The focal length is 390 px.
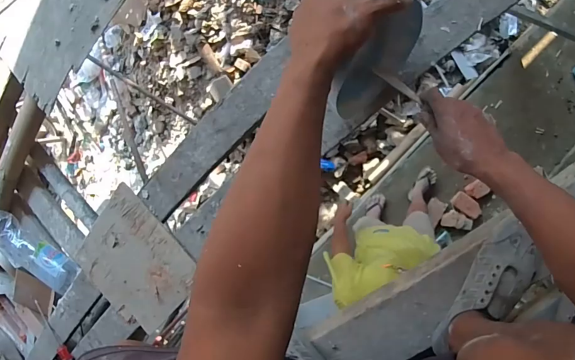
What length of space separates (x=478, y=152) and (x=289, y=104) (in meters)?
0.228

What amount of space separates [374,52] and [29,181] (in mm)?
861

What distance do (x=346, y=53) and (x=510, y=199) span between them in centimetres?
22.1

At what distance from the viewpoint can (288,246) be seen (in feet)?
0.917

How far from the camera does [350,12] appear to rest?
32.8 cm

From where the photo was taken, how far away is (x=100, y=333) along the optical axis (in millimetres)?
722

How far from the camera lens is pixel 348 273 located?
4.048 ft

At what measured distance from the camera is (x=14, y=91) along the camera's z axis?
0.736 m

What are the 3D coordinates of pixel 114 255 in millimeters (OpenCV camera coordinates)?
(-328, 132, 663)

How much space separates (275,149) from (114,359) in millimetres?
207

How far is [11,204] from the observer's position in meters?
0.832

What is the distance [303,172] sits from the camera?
30.2cm

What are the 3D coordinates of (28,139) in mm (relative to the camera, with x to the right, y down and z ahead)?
(-614, -107, 760)

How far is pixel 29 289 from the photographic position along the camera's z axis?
0.825 metres

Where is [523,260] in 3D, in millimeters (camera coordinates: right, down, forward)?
(326, 109, 459)

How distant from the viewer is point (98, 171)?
315.4cm
